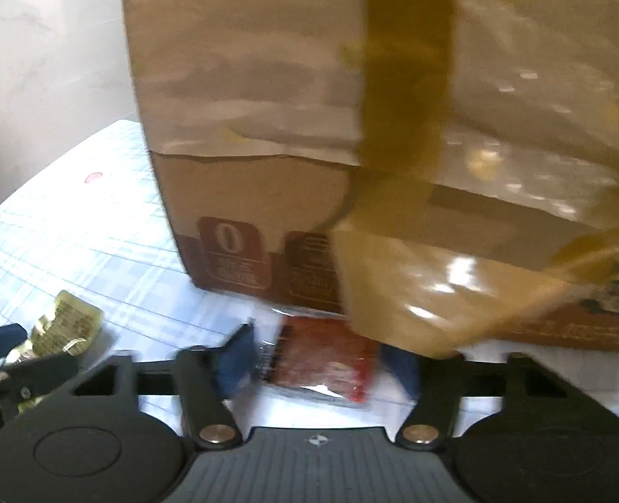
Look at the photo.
Prompt: Range to the box @ (275, 105)?
Response: 10.7 centimetres

Prompt: Point to a gold packet, then give the depth in centimetres.
Response: (69, 322), 16.2 centimetres

Prompt: Not the pixel distance, the real one: how far is the point at (233, 39) from the red snack packet @ (326, 366)?
Response: 13.3 centimetres

Prompt: Looking at this photo, what's the depth of the point at (108, 235)?
Response: 23.6 centimetres

